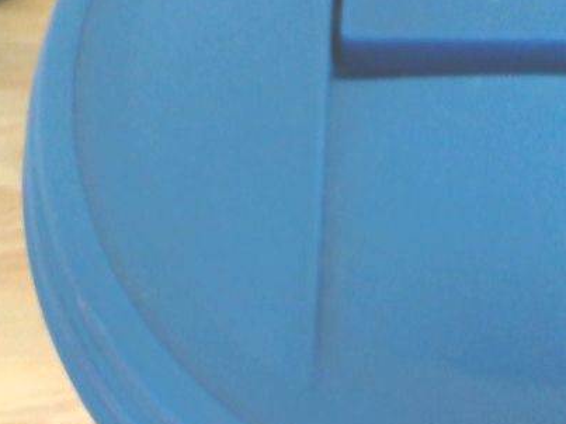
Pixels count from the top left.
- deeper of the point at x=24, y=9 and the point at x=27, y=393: The point at x=24, y=9
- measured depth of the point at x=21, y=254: 0.347 m
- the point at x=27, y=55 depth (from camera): 0.397 m
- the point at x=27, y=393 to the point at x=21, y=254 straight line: 0.059 m
